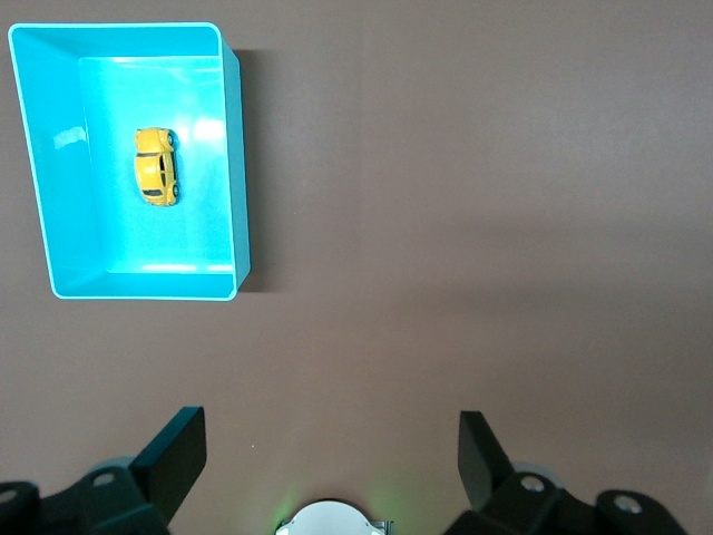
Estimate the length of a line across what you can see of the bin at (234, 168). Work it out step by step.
Physical size ≈ 32.3 cm
Edges: (122, 24), (137, 298)
Apparent size = √((137 - 122)² + (298 - 24)²) = 274 px
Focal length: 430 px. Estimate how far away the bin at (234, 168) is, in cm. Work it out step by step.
Depth = focal length · physical size / apparent size = 430 · 32.3 / 274 = 50.7 cm
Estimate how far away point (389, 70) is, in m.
0.573
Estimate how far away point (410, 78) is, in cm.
57.4
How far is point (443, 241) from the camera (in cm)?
62.4
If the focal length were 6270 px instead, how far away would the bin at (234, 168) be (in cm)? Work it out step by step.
Depth = focal length · physical size / apparent size = 6270 · 32.3 / 274 = 739.1 cm
